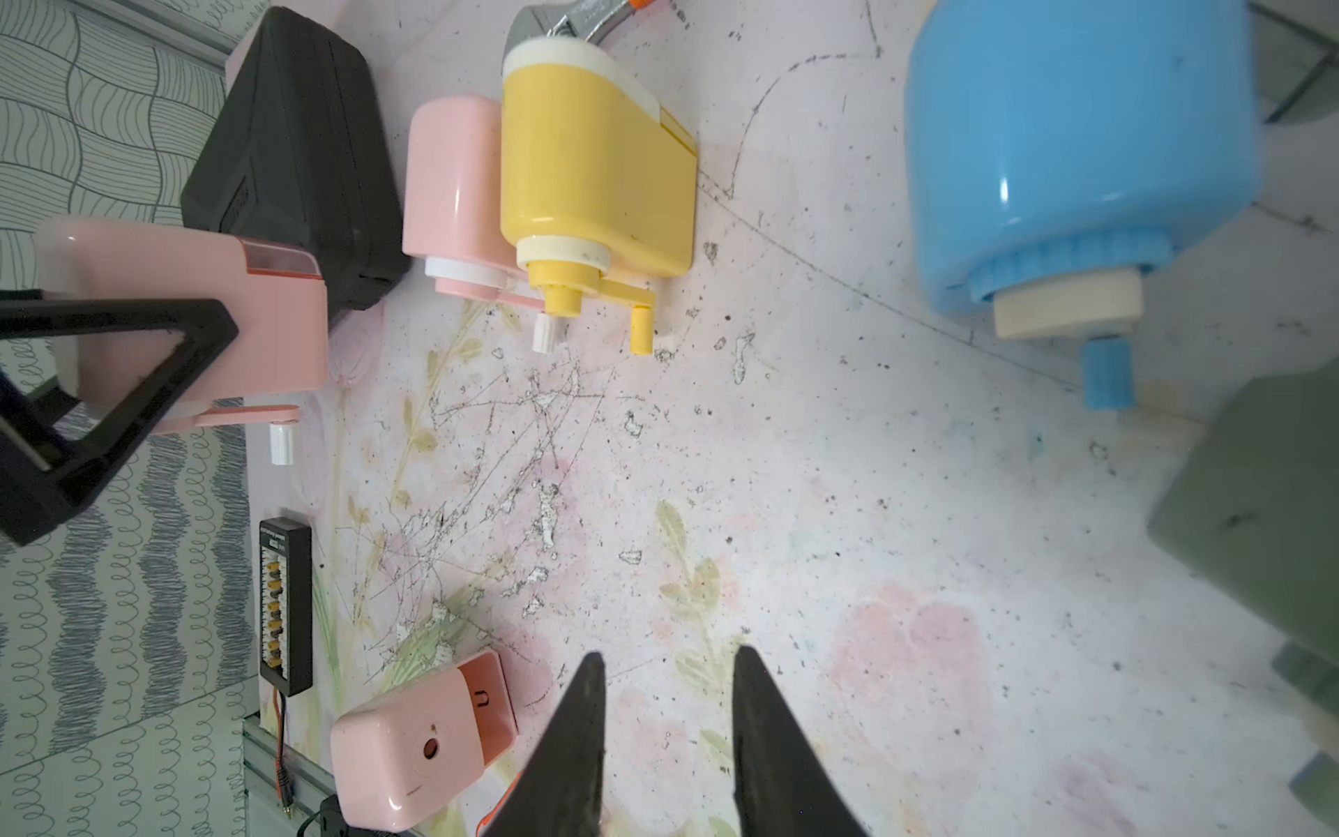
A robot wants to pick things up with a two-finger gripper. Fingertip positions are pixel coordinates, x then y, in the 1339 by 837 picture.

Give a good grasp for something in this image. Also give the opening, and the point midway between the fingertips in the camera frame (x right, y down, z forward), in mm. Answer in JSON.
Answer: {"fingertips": [[517, 274], [658, 289]], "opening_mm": 75, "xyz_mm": [-32, -48, 188]}

